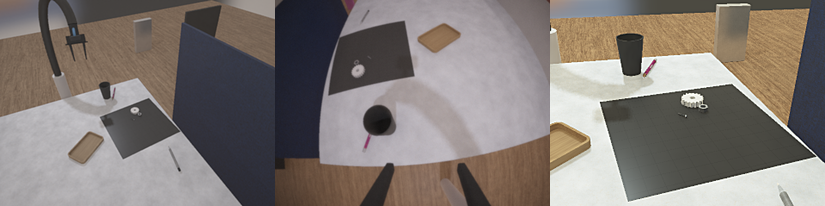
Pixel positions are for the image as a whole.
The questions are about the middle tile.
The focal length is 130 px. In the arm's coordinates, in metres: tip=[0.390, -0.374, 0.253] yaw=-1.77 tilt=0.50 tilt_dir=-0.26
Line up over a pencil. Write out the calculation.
Pencil: pixel (366, 143)
Where the gripper would land: (422, 154)
Error right in the image ≈ -0.170 m
Error up in the image ≈ 0.026 m
Image right, in the arm's axes = (cos(yaw), sin(yaw)) = (cos(-1.77), sin(-1.77)) = (-0.198, -0.980)
Image up, in the arm's axes = (-sin(yaw), cos(yaw)) = (0.980, -0.198)
Move = error right × image right + error up × image up = -0.170 × (-0.198, -0.980) + 0.026 × (0.980, -0.198) = (0.059, 0.161) m
Target = tip + move = (0.390, -0.374) + (0.059, 0.161) = (0.449, -0.213) m
Length of the move = √(0.059² + 0.161²) = 0.171 m
Lined up to begin with (within 0.02 m)? 0.171 ≥ 0.02, so no
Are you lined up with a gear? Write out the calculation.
Gear: pixel (359, 72)
Where the gripper would land: (422, 154)
Error right in the image ≈ -0.231 m
Error up in the image ≈ 0.271 m
Image right, in the arm's axes = (cos(yaw), sin(yaw)) = (cos(-1.77), sin(-1.77)) = (-0.198, -0.980)
Image up, in the arm's axes = (-sin(yaw), cos(yaw)) = (0.980, -0.198)
Move = error right × image right + error up × image up = -0.231 × (-0.198, -0.980) + 0.271 × (0.980, -0.198) = (0.311, 0.173) m
Target = tip + move = (0.390, -0.374) + (0.311, 0.173) = (0.701, -0.201) m
Length of the move = √(0.311² + 0.173²) = 0.356 m
Lined up (within 0.02 m)? 0.356 ≥ 0.02, so no
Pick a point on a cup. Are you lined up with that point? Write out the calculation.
Cup: pixel (379, 121)
Where the gripper would land: (422, 154)
Error right in the image ≈ -0.129 m
Error up in the image ≈ 0.092 m
Image right, in the arm's axes = (cos(yaw), sin(yaw)) = (cos(-1.77), sin(-1.77)) = (-0.198, -0.980)
Image up, in the arm's axes = (-sin(yaw), cos(yaw)) = (0.980, -0.198)
Move = error right × image right + error up × image up = -0.129 × (-0.198, -0.980) + 0.092 × (0.980, -0.198) = (0.116, 0.108) m
Target = tip + move = (0.390, -0.374) + (0.116, 0.108) = (0.506, -0.266) m
Length of the move = √(0.116² + 0.108²) = 0.158 m
Lined up (within 0.02 m)? 0.158 ≥ 0.02, so no
